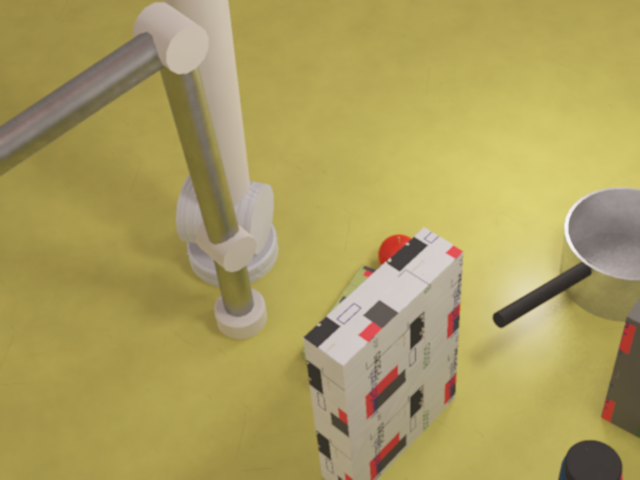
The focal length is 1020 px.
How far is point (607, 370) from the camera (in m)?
1.368
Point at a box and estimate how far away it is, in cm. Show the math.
Location: (386, 359)
Edge pixels: (316, 433), (461, 281)
Size in pixels = √((461 − 316)² + (433 − 281)²) = 210 px
Real size ≈ 24.6 cm
Distance = focal length × real size ÷ size in pixels = 1020 × 24.6 ÷ 210 = 119.5 cm
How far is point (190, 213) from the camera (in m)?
1.441
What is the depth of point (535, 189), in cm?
159.5
